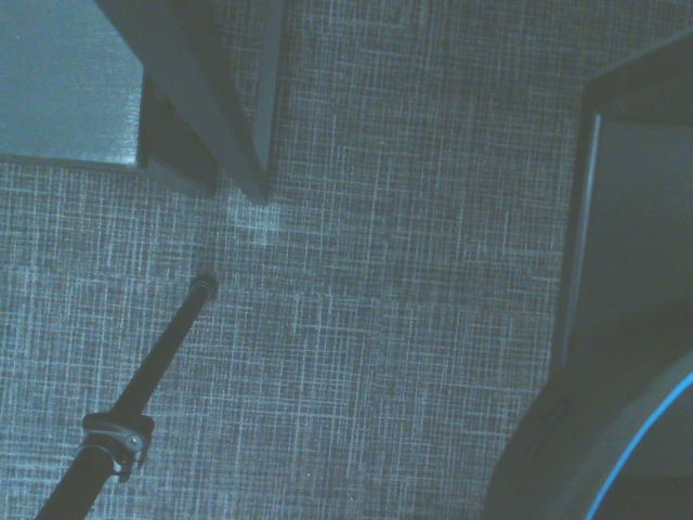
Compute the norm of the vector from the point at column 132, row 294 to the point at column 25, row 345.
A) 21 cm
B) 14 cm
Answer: B
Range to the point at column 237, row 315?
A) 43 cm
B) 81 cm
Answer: B
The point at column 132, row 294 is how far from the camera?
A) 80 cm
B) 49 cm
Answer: A
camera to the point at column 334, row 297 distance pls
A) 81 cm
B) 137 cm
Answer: A
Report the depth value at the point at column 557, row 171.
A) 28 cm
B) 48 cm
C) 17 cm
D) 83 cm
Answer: D
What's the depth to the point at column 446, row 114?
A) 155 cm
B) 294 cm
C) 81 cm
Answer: C
